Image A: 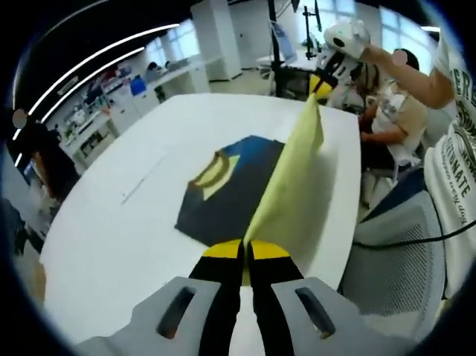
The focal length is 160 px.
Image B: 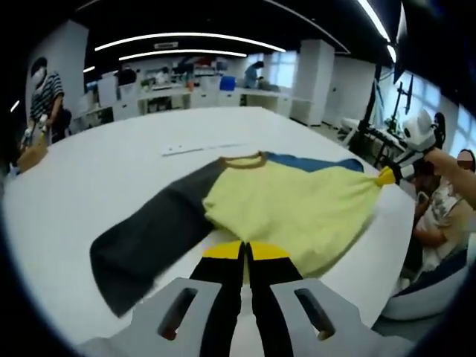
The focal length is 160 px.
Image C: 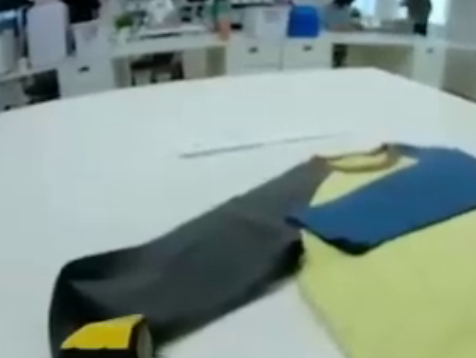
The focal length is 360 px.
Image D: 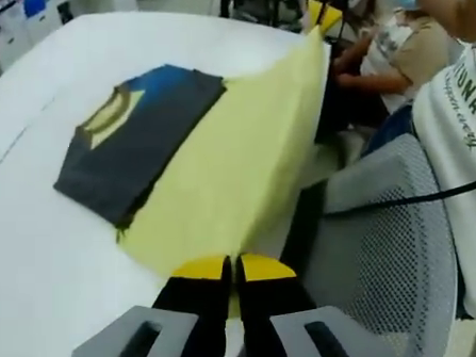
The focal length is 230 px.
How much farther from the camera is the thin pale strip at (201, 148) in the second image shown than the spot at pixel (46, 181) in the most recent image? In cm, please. 18.6
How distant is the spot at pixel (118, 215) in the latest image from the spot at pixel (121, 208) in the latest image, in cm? 1.0
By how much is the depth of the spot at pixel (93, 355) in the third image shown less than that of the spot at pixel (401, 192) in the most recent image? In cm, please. 7.9
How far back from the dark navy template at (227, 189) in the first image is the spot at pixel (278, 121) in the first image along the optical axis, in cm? 16.8
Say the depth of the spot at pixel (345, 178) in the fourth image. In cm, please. 25.4
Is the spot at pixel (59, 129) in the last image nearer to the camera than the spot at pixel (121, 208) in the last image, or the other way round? spot at pixel (121, 208) in the last image
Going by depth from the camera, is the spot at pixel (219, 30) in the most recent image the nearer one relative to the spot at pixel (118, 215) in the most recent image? No.
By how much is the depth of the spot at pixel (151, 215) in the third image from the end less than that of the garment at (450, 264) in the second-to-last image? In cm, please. 3.7
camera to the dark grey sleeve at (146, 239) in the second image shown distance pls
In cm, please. 19.0
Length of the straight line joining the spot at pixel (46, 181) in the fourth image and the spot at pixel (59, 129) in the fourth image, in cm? 12.0
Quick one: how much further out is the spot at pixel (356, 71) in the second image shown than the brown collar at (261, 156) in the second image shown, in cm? 226.3
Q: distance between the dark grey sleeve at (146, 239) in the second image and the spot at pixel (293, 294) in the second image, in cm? 22.5
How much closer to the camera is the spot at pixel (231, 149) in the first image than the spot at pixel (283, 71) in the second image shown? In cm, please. 367.6
